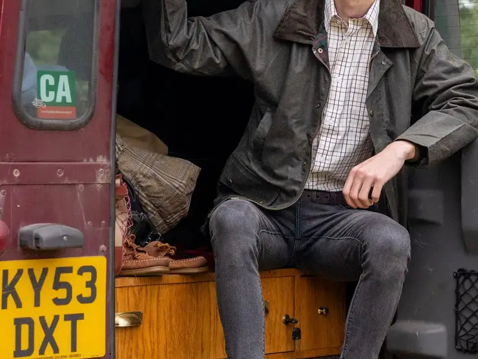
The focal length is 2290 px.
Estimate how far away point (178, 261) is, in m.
7.105
